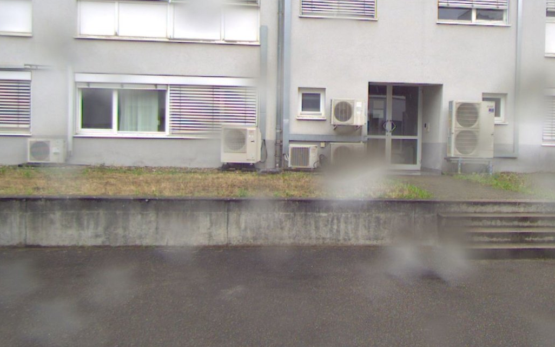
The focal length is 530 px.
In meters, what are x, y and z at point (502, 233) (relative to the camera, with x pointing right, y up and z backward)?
(3.12, -0.80, -7.21)

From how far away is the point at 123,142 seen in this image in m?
12.9

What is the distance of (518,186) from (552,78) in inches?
218

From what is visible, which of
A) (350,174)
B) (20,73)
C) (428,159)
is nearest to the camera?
(350,174)

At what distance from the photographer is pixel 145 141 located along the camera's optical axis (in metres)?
12.9

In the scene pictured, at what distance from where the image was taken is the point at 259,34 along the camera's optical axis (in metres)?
12.7

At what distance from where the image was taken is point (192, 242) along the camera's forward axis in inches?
295

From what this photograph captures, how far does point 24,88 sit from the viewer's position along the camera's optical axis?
12.9 m

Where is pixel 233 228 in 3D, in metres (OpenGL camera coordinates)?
(-0.61, -0.74, -7.59)

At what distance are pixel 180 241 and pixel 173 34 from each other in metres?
6.82

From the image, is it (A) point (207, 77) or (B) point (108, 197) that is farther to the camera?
(A) point (207, 77)

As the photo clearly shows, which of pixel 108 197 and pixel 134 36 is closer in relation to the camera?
pixel 108 197

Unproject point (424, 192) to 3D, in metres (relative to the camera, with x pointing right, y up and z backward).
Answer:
(2.25, -0.28, -7.99)

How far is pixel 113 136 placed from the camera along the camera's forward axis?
42.2ft

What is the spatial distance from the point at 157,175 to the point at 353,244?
411 centimetres

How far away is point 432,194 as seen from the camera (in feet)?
25.6

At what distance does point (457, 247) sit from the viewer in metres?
6.96

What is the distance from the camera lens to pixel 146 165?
39.9 ft

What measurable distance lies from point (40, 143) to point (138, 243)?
6211mm

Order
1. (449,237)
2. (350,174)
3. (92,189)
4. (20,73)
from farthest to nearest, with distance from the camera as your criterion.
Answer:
(20,73) → (350,174) → (92,189) → (449,237)

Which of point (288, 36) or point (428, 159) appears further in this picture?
point (428, 159)

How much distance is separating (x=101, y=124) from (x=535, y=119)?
10.8 meters

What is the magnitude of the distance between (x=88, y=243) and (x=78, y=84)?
6557mm
